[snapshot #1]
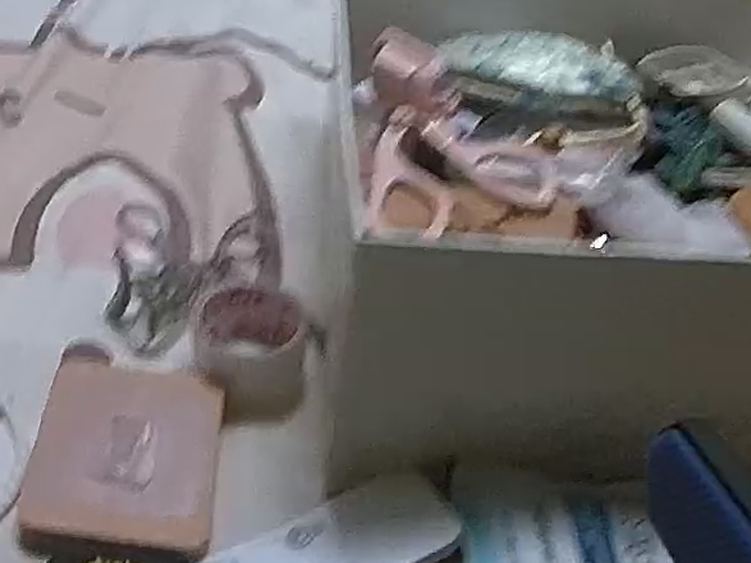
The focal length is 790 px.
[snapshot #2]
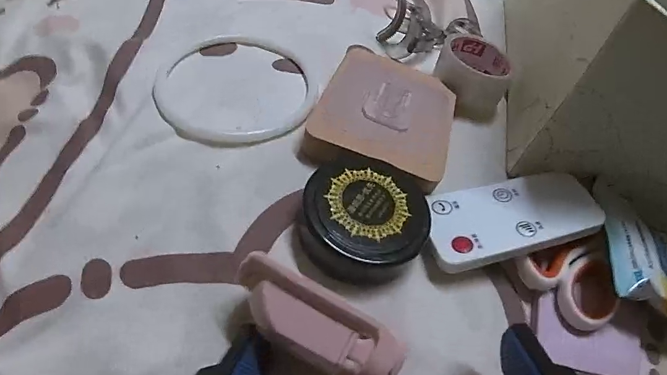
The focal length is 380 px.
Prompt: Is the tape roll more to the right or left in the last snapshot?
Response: Right.

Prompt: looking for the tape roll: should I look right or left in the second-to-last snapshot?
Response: Left.

